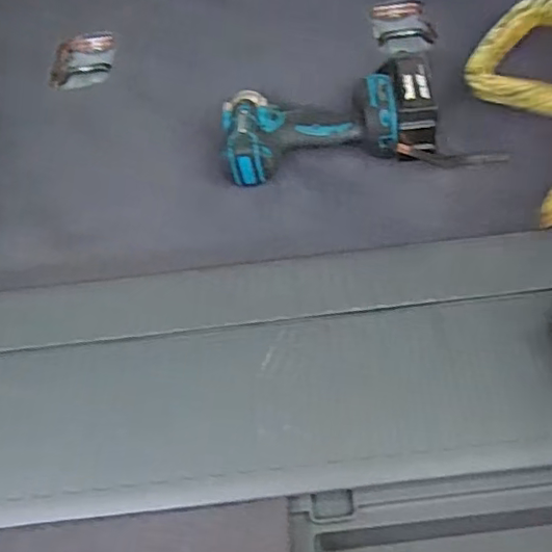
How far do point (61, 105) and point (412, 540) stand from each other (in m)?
0.700

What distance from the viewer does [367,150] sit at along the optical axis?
2.281 feet

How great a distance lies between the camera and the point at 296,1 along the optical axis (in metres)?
0.974

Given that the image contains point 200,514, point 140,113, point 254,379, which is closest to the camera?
point 200,514

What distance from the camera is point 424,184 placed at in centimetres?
68.2

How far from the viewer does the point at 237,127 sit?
68.8 cm

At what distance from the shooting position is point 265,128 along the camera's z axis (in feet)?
2.280

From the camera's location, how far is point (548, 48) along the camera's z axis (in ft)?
2.578

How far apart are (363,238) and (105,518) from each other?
15.32 inches

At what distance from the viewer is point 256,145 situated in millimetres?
670

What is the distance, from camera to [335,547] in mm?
537

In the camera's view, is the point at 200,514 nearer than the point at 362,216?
Yes

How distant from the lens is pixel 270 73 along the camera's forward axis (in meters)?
0.861

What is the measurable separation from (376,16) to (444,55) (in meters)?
0.163

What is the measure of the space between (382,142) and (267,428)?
0.340 metres

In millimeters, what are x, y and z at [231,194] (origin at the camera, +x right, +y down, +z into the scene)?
(-50, -93, 704)

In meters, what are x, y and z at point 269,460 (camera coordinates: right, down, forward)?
(-0.005, 0.159, 0.525)

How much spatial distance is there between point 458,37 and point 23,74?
2.039 feet

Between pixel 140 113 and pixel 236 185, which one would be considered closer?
pixel 236 185

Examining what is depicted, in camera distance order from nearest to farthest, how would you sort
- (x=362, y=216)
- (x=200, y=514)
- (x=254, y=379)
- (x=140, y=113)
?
(x=200, y=514) < (x=254, y=379) < (x=362, y=216) < (x=140, y=113)

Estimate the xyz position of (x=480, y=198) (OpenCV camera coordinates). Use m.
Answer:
(0.229, -0.087, 0.661)

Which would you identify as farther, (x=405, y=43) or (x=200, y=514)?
(x=405, y=43)

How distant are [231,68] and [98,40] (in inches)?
9.34
